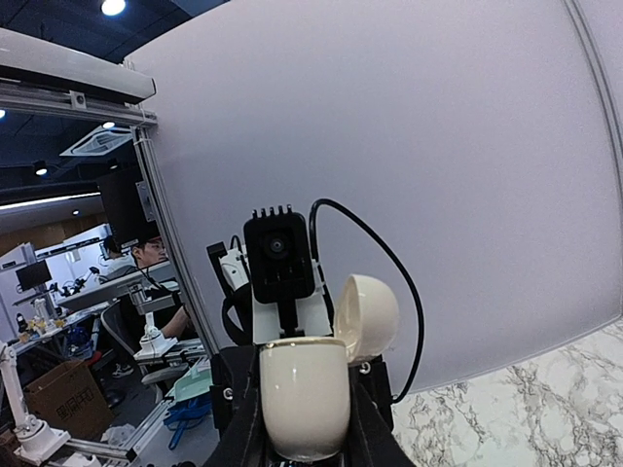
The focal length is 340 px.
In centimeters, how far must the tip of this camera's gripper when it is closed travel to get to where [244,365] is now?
7.4

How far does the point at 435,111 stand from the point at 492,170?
0.528 ft

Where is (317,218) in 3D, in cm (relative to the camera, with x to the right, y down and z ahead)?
(2.9, -2.6, 66.2)

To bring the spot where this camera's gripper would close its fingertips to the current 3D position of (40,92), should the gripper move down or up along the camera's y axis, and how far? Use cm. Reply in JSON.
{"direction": "up", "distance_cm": 26.0}

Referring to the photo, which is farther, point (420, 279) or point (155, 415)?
point (155, 415)

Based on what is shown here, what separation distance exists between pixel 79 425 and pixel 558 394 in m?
2.826

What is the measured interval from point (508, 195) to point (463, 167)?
0.111m

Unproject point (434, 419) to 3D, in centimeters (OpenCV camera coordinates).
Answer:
(24.1, 34.4, 51.6)

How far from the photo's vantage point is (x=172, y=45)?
65.1cm

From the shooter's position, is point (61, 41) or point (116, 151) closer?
point (61, 41)

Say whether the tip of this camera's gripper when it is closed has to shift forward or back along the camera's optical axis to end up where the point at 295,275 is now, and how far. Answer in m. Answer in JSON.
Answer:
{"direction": "forward", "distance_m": 0.099}

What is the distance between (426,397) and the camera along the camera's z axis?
58.6 centimetres

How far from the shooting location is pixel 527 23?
0.507 meters

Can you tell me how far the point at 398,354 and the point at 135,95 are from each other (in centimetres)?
75.7

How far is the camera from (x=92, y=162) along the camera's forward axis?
4.200 metres

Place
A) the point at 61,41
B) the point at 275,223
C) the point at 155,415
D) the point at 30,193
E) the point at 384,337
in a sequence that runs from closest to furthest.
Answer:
the point at 384,337 < the point at 275,223 < the point at 155,415 < the point at 61,41 < the point at 30,193

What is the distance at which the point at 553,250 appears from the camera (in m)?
0.576

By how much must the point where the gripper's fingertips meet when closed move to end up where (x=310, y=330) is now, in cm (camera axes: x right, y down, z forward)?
(0.3, 0.8, 10.5)

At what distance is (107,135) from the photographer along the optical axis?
358.1 cm

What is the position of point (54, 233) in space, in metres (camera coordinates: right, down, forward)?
(-3.408, 0.020, 3.740)

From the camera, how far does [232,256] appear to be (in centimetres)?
45.5

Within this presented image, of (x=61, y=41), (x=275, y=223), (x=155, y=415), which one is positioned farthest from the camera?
(x=61, y=41)

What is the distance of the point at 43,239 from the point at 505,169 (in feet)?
16.070

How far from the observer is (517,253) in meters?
0.593

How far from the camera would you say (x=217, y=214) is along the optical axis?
0.700 meters

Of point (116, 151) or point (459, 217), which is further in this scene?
point (116, 151)

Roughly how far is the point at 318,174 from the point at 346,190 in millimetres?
61
